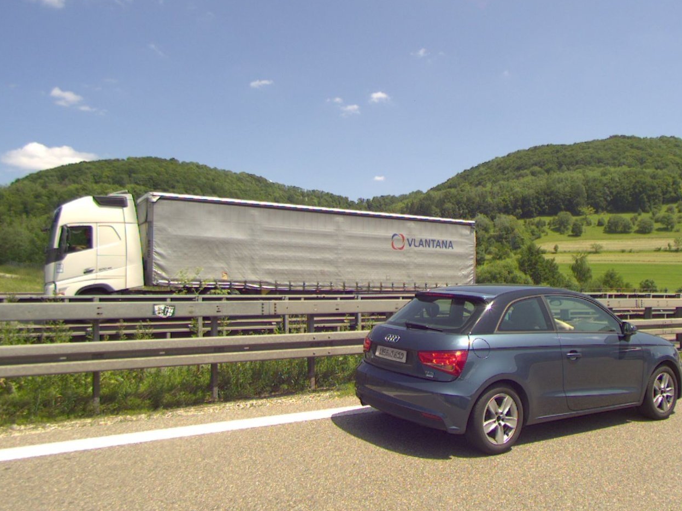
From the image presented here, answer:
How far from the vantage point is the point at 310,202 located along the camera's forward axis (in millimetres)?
19942

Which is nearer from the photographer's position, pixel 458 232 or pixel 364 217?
pixel 364 217

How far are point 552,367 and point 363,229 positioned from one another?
1631cm

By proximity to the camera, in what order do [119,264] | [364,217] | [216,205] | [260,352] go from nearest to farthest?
[260,352] < [119,264] < [216,205] < [364,217]

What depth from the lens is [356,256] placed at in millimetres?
20921

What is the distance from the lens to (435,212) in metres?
22.5

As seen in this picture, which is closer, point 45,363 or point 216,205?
point 45,363

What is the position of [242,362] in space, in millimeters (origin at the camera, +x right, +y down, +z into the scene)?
(-1314, 1376, 7205)

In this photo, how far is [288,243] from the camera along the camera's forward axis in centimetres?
1950

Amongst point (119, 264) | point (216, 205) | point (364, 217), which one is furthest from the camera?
point (364, 217)

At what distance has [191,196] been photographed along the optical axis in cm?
1840

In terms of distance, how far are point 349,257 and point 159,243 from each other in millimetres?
6973

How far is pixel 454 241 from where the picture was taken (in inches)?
915

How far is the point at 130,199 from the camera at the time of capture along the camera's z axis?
17.4 m

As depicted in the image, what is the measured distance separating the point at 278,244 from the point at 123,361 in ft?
44.1

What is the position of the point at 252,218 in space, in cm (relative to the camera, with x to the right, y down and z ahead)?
(-308, -123, 1883)

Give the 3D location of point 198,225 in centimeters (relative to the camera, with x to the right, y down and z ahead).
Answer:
(-473, -94, 1801)

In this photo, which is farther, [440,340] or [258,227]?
[258,227]

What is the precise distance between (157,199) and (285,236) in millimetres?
4477

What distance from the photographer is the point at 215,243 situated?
18270 mm

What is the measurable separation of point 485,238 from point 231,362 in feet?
61.9

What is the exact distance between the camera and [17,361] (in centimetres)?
545

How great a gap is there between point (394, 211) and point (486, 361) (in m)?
17.4
